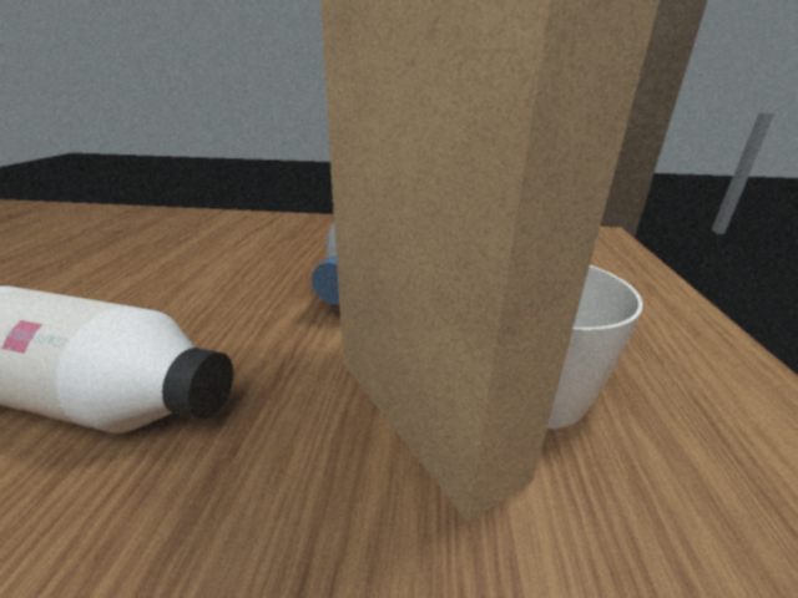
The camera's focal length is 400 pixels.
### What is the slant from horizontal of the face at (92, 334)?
22°

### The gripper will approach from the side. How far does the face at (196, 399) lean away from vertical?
0°

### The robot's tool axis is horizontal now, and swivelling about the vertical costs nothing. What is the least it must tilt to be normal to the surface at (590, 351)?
4°

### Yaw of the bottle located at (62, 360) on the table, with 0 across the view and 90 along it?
15°

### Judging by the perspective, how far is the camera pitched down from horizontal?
29°

